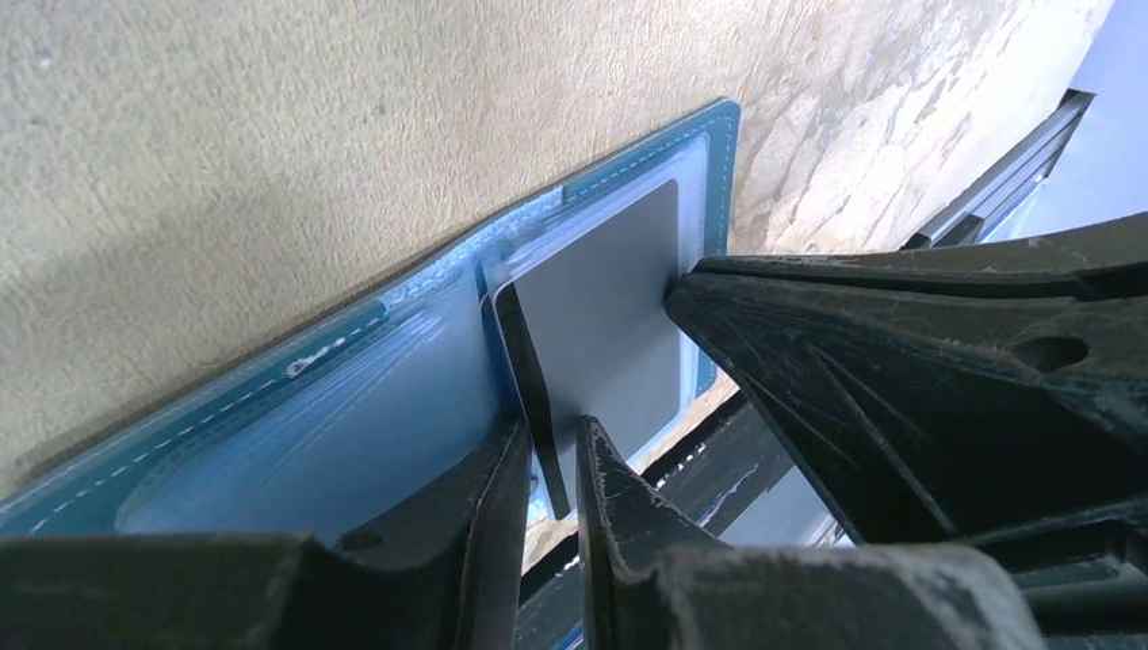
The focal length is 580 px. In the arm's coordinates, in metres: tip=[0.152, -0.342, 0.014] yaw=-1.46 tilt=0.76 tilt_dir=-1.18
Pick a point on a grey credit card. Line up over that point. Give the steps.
Grey credit card: pixel (592, 337)
Where the gripper would land: (544, 419)
Offset right in the picture ~ 0.017 m
Offset up in the picture ~ 0.018 m
Picture right, in the arm's axes = (cos(yaw), sin(yaw)) = (cos(-1.46), sin(-1.46)) = (0.111, -0.994)
Picture up, in the arm's axes = (-sin(yaw), cos(yaw)) = (0.994, 0.111)
Move = offset right * picture right + offset up * picture up = 0.017 * (0.111, -0.994) + 0.018 * (0.994, 0.111) = (0.020, -0.015) m
Target = tip + move = (0.152, -0.342) + (0.020, -0.015) = (0.172, -0.357) m
Distance to move = sqrt(0.020**2 + (-0.015)**2) = 0.025 m
Lined up to begin with (within 0.02 m)? 0.025 >= 0.02, so no
